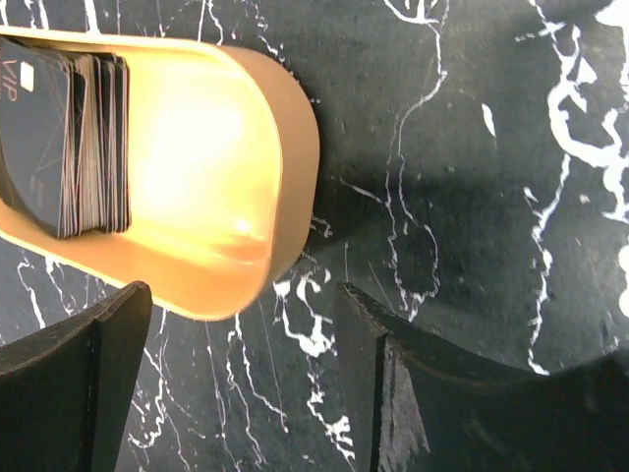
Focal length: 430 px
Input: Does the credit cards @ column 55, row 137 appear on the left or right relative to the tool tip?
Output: left
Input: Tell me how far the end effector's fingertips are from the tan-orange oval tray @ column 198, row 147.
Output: ~0.077 m
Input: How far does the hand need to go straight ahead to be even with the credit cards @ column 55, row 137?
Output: ~0.080 m
